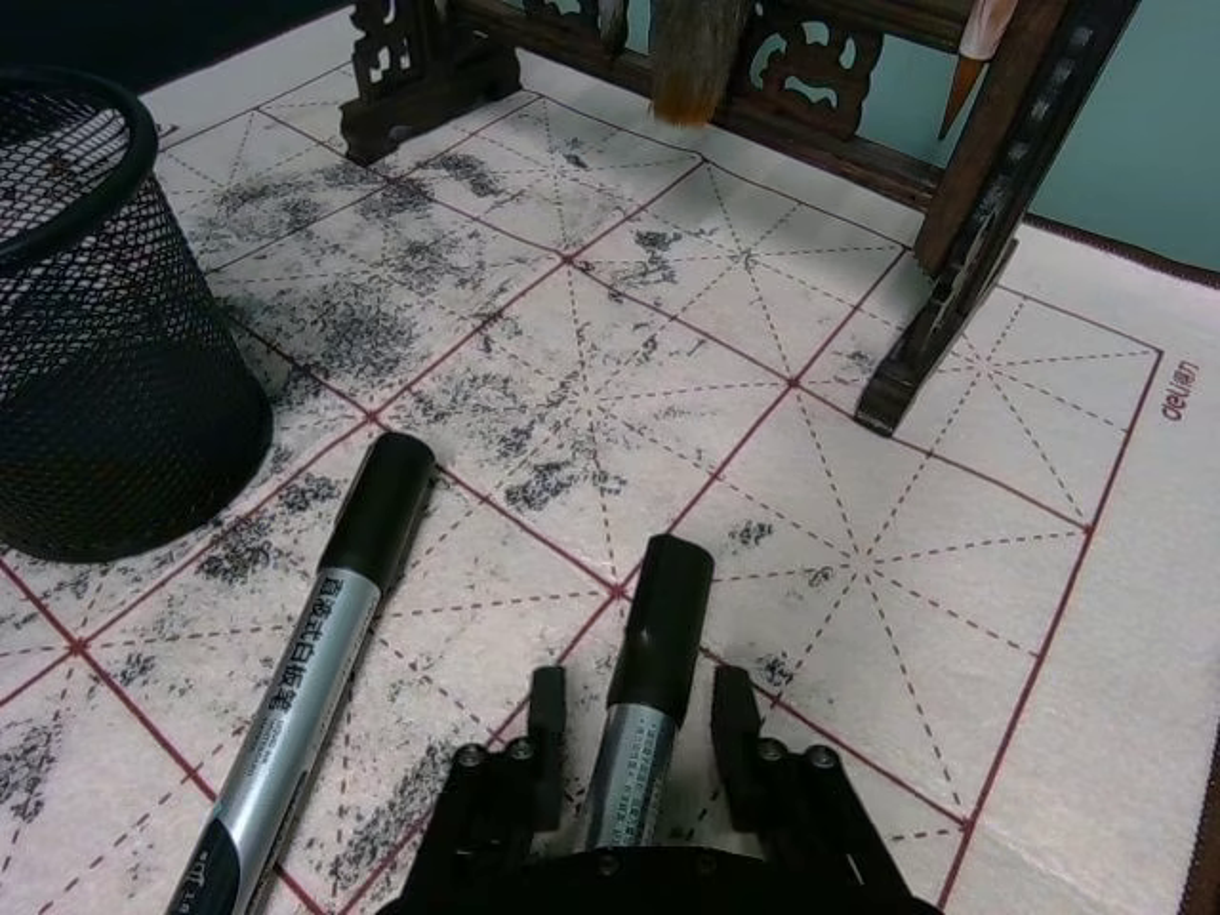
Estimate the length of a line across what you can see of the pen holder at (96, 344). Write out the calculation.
Actual size ~ 12.0 cm
Edge pixels: (136, 96), (136, 553)
Size in pixels = 553 - 96 = 457 px
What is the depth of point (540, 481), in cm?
23.3
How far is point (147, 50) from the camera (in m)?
0.408
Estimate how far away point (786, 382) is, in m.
0.261
